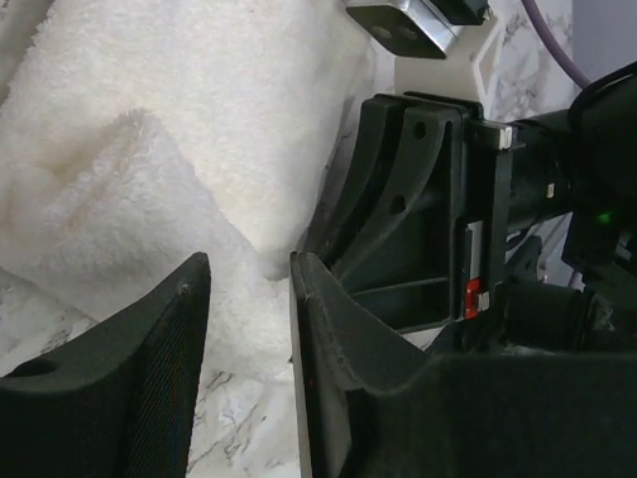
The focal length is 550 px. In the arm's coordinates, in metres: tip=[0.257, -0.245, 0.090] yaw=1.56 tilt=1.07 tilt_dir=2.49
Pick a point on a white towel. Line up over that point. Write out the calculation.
White towel: at (153, 156)
Where the gripper would land: (95, 231)
Error right in the picture ~ -0.011 m, ignoring height (the point only appears right of the landing spot because of the viewpoint)
Error up in the picture ~ 0.029 m
Picture right, in the arm's axes = (cos(yaw), sin(yaw)) = (cos(1.56), sin(1.56)) = (0.011, 1.000)
Picture up, in the arm's axes = (-sin(yaw), cos(yaw)) = (-1.000, 0.011)
Move = error right * picture right + error up * picture up = -0.011 * (0.011, 1.000) + 0.029 * (-1.000, 0.011) = (-0.029, -0.011) m
New position = tip + move = (0.257, -0.245) + (-0.029, -0.011) = (0.228, -0.256) m
Length of the move = sqrt((-0.029)**2 + (-0.011)**2) = 0.031 m
Lined up before moving (within 0.02 m)? 0.031 >= 0.02, so no
